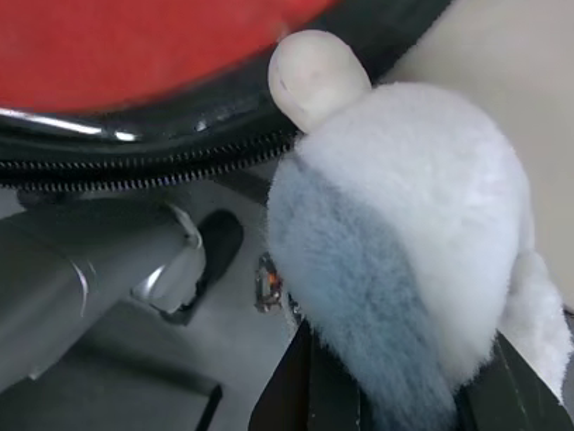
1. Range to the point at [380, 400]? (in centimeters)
Roughly 6.4 cm from the viewpoint.
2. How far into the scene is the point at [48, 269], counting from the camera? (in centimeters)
34.0 cm from the camera.
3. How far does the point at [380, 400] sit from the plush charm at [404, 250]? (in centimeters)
Roughly 1.8 cm in a straight line.
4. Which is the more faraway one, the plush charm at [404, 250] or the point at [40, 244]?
The point at [40, 244] lies farther out.
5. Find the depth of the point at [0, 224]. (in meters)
Its depth is about 0.355 m.
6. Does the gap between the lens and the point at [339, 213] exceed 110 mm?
no
